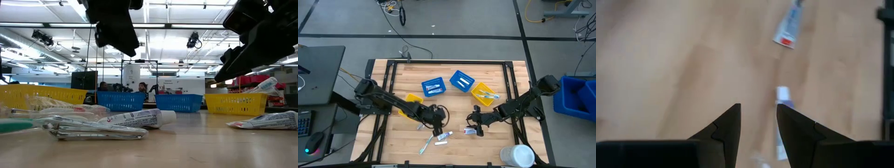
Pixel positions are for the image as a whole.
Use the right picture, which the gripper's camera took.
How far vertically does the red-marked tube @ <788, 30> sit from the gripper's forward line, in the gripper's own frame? Offset is 5.6 centimetres up.
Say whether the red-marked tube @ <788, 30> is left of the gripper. No
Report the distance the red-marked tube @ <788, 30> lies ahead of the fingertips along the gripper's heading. 17.8 centimetres forward.
